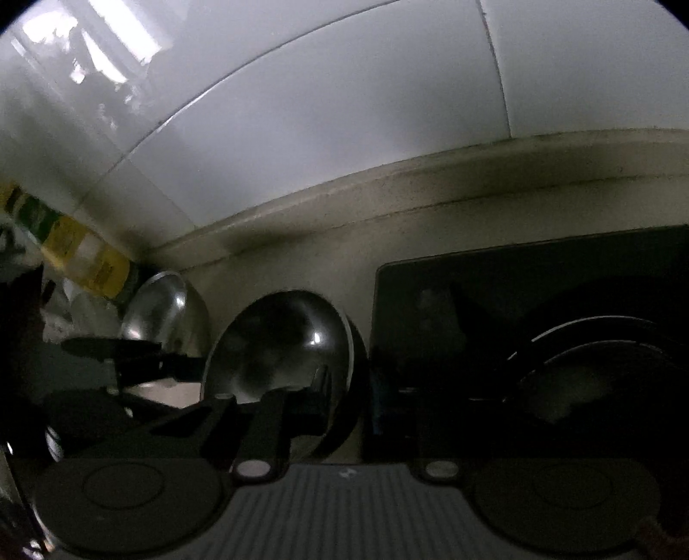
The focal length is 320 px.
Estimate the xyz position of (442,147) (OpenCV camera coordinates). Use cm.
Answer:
(7.4, -11.5, 22.0)

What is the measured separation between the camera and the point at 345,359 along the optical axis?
16.4cm

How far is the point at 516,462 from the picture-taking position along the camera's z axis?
0.053 m

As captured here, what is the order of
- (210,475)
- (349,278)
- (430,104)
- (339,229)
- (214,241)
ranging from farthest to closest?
(214,241), (339,229), (349,278), (430,104), (210,475)

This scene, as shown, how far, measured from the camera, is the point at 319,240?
290 millimetres

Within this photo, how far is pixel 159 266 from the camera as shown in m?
0.383

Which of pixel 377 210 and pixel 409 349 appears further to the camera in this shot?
pixel 377 210

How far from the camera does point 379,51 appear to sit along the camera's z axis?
163 mm

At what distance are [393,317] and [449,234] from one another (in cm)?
7.7

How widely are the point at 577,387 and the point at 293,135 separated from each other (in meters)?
0.256

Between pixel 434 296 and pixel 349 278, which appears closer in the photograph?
pixel 434 296

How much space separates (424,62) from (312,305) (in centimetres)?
17.4

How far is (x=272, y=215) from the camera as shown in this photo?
11.23 inches

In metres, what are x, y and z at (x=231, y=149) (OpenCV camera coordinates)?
(-0.097, -0.126, 0.240)

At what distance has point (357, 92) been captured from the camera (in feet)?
0.630

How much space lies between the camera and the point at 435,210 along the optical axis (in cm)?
24.7

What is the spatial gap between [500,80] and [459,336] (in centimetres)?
17.7

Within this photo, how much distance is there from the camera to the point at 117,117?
202 millimetres

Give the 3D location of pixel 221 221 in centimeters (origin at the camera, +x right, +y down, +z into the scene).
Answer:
(-13.1, -8.1, 31.6)

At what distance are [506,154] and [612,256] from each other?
10.7 cm

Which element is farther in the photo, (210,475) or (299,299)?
(299,299)

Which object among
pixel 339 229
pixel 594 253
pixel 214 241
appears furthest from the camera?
pixel 214 241

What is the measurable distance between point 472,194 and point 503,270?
0.249 ft
